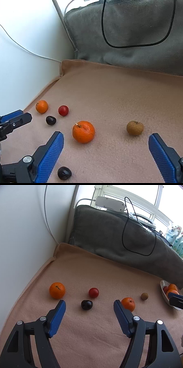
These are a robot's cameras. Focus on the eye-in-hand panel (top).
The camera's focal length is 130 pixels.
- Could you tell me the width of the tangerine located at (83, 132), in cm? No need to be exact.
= 4
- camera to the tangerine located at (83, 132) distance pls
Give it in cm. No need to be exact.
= 21
